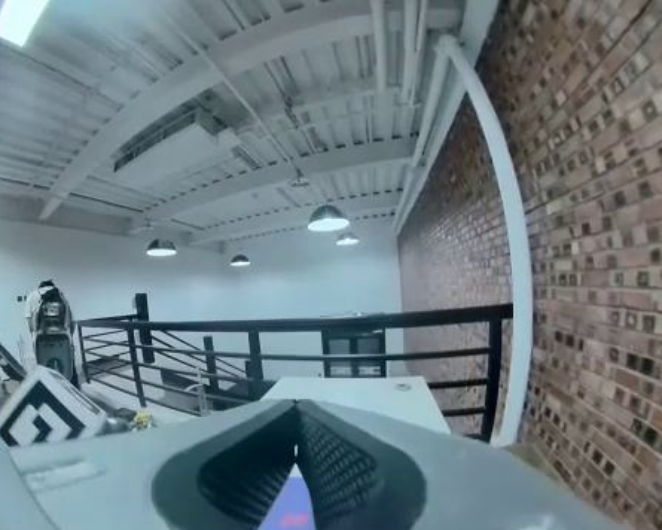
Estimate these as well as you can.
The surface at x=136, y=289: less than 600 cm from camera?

Yes.

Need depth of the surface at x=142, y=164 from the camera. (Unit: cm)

189.0 cm.

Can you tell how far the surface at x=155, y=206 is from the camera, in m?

3.522 m.

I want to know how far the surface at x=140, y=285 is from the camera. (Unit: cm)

383.3 cm.

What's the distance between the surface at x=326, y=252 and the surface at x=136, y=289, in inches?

194.4 in.

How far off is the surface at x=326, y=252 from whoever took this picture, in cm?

649.4 cm.

